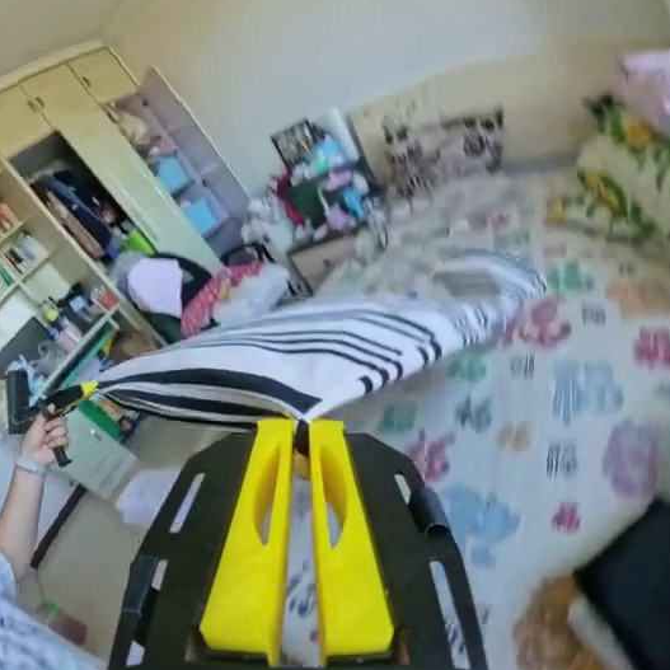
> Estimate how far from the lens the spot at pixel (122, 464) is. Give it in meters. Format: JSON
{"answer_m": 2.42}
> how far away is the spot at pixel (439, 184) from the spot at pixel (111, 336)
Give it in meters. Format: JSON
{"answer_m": 2.70}
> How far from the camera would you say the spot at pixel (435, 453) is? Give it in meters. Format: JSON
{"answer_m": 0.75}
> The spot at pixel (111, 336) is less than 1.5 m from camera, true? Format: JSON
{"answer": false}
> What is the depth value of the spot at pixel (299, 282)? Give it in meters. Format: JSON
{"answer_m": 2.86}
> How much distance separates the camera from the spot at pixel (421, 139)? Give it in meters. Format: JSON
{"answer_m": 2.08}
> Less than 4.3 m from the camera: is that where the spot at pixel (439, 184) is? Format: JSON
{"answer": true}
